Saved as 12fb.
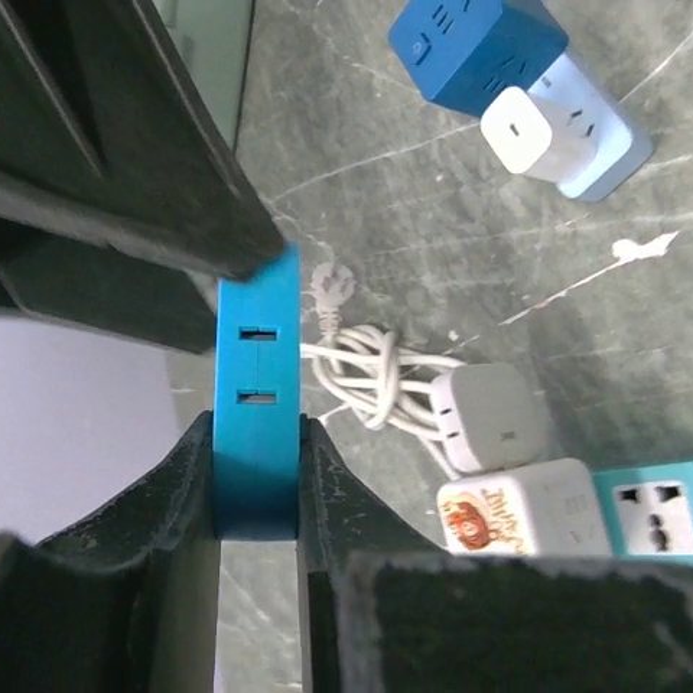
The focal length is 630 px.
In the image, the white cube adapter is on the right.
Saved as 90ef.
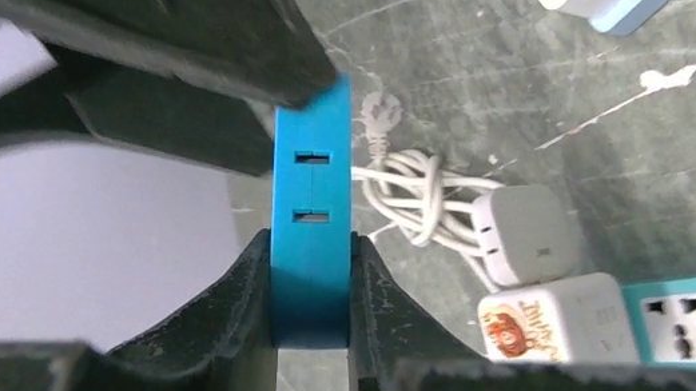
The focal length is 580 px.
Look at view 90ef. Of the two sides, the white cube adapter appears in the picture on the right.
